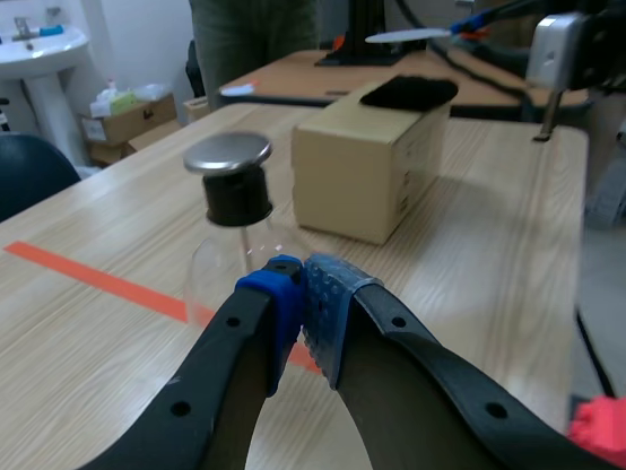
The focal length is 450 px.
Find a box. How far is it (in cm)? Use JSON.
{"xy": [366, 160], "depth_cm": 38.3}
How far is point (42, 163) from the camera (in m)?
0.620
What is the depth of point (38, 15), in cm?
215.3
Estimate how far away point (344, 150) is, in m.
0.390
